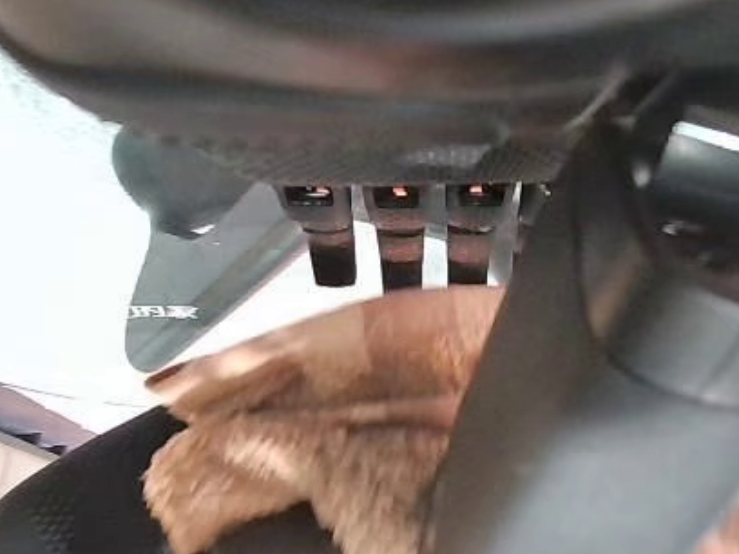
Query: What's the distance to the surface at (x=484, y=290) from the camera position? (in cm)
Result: Approximately 15.5 cm.
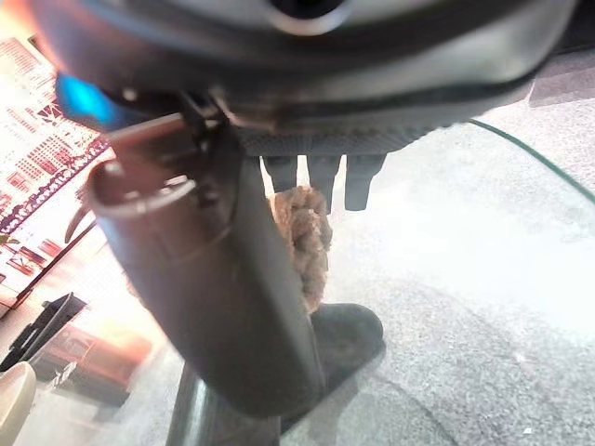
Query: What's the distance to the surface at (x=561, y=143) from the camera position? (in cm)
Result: Approximately 55.7 cm.
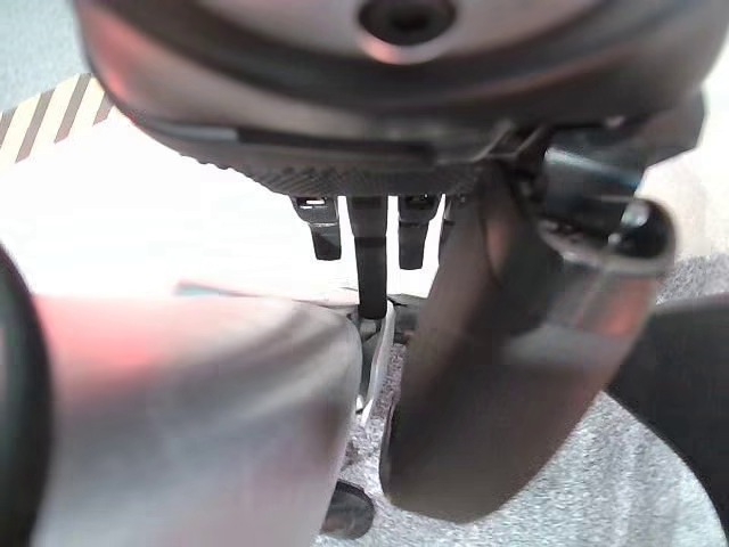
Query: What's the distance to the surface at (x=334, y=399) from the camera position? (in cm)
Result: Approximately 9.7 cm.
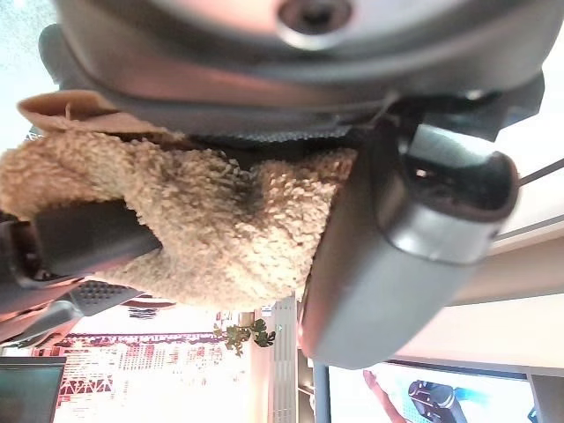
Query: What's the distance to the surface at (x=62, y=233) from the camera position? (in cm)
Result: Approximately 8.1 cm.
